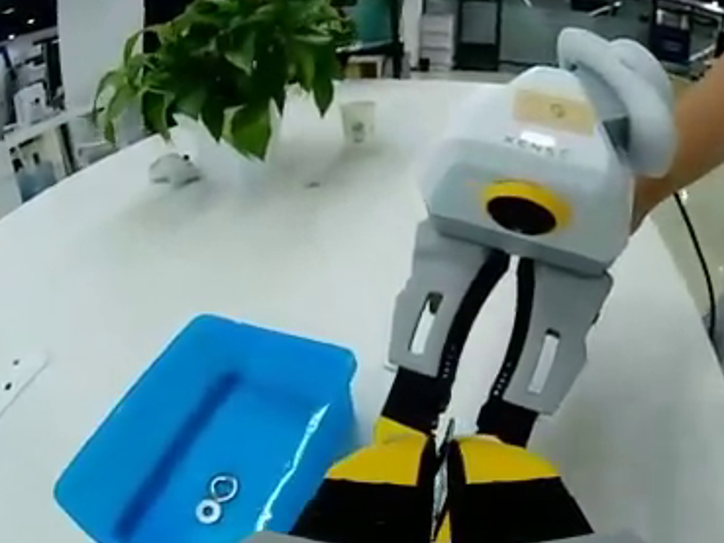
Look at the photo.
Prompt: What's the distance from my viewpoint to the point at (409, 163)? In inches, please. Answer in JSON.
Response: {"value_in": 25.9}

Prompt: What's the distance from my viewpoint to the point at (544, 149)? In inches, please. Answer in JSON.
Response: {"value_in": 4.1}

Prompt: What's the distance from my viewpoint to the point at (705, 238)? In inches, please. Answer in JSON.
Response: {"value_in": 71.1}

Prompt: What's the distance from my viewpoint to the point at (662, 169)? In inches, please. Answer in JSON.
Response: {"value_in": 4.3}

Prompt: What's the distance from my viewpoint to the point at (167, 477)? In inches, please. Answer in JSON.
Response: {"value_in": 8.5}

Prompt: What's the distance from my viewpoint to the point at (605, 0)? In inches, please. Answer in JSON.
Response: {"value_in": 166.6}

